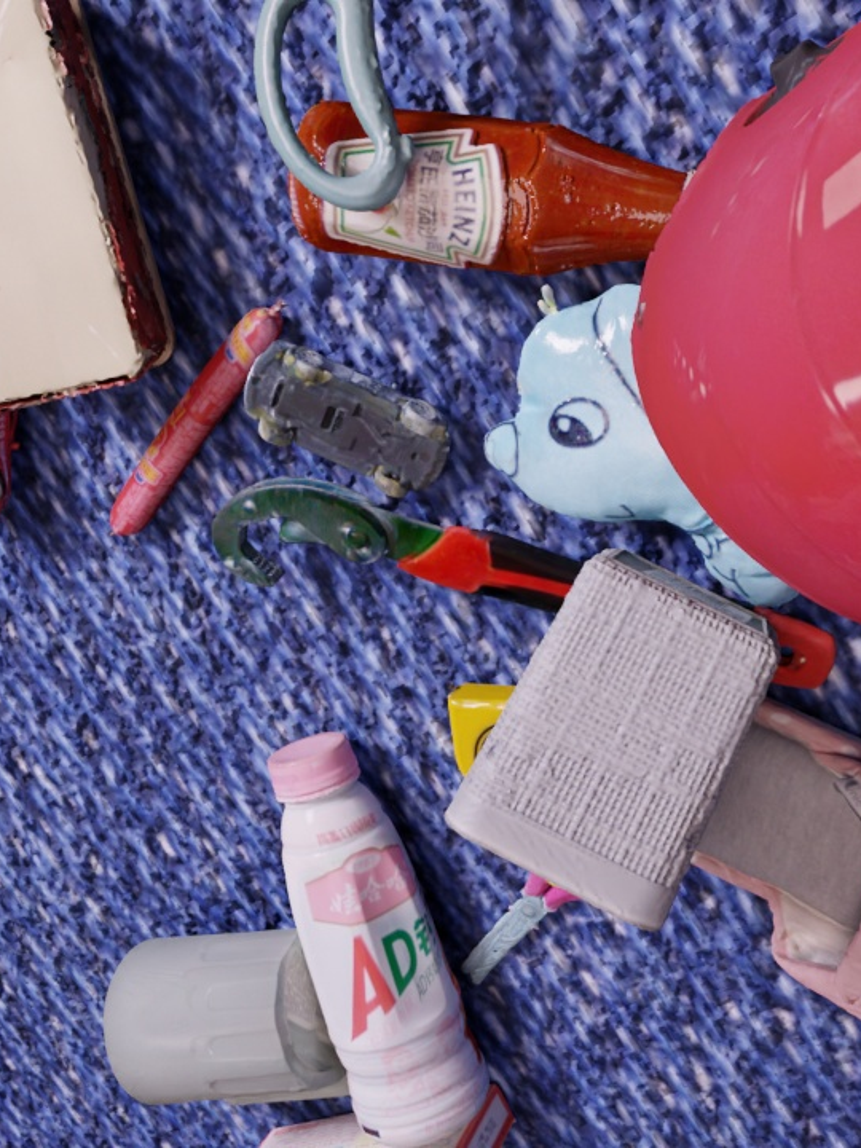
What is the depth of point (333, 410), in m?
0.606
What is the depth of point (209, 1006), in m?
0.710
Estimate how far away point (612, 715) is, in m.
0.514
